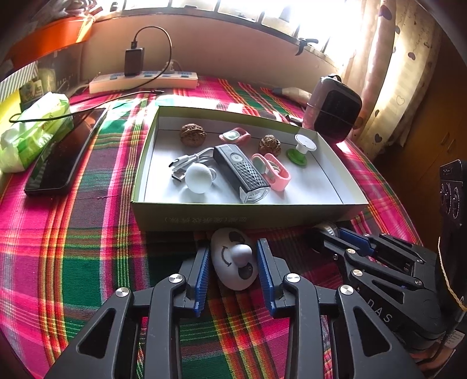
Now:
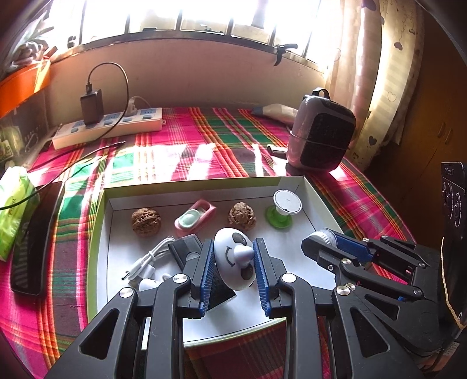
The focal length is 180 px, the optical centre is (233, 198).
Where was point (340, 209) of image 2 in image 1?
hidden
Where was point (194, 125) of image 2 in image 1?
[224, 90]
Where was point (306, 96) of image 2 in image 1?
[322, 78]
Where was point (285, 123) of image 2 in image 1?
[300, 104]
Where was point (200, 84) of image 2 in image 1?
[229, 61]
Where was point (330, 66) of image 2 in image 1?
[345, 63]
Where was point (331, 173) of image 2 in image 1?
[338, 145]
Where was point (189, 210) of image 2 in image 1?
[231, 131]
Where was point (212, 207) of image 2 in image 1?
[247, 133]
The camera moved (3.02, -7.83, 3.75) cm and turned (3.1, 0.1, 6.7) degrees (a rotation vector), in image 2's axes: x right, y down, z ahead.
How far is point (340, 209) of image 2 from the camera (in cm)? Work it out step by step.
Match in image 1: hidden, so can't triangulate
Estimated depth ≈ 25.0 cm
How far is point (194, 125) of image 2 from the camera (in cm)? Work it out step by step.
Match in image 1: (224, 90)
Lens distortion: too large to triangulate
Estimated depth ≈ 34.9 cm
